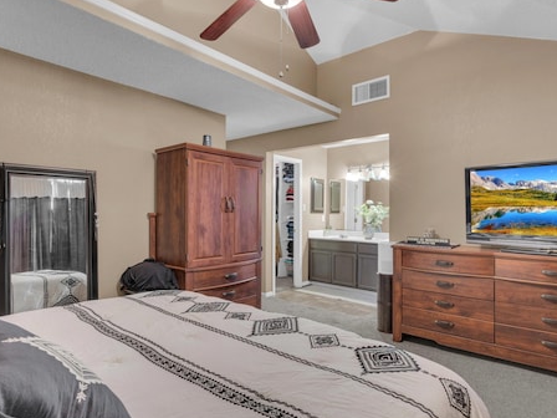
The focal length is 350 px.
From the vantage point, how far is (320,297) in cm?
513

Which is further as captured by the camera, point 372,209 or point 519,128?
point 372,209

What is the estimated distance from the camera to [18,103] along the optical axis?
2.68 meters

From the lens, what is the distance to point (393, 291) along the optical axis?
3411 millimetres

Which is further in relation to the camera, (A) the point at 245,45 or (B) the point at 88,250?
(A) the point at 245,45

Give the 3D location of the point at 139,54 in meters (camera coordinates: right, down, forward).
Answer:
(-1.04, -1.15, 2.70)

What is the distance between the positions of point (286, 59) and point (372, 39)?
3.29 feet

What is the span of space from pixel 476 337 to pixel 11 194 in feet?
12.5

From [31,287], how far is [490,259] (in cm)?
360

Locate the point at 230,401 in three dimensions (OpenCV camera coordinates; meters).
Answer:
(-0.14, 0.55, 0.99)

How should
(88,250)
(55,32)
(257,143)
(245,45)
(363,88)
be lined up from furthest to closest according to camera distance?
(257,143) → (363,88) → (245,45) → (88,250) → (55,32)

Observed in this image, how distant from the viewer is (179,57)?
9.11ft

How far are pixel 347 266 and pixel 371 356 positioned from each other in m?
4.47

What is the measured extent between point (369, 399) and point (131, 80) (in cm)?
318

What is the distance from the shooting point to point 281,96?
366 centimetres

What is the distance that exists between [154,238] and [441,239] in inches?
112

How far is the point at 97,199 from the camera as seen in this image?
311 centimetres

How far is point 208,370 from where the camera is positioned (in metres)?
1.18

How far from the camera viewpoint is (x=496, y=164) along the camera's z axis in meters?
3.16

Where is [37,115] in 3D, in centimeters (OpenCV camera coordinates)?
(-185, -72, 278)

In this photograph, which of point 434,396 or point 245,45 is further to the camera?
point 245,45

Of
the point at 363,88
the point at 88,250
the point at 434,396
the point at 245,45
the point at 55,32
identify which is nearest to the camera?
the point at 434,396

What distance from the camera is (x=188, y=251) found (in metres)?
3.13
